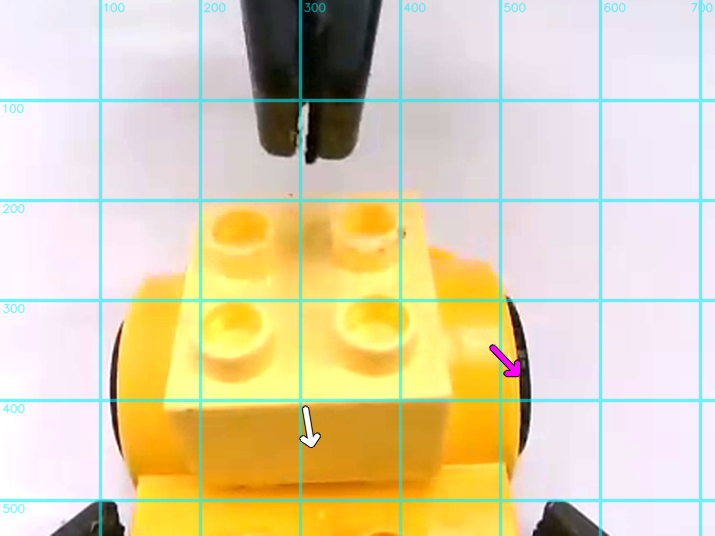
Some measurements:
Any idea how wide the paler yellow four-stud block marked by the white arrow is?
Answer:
About 3.2 centimetres
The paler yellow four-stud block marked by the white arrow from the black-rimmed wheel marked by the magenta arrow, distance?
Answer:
About 3.0 centimetres
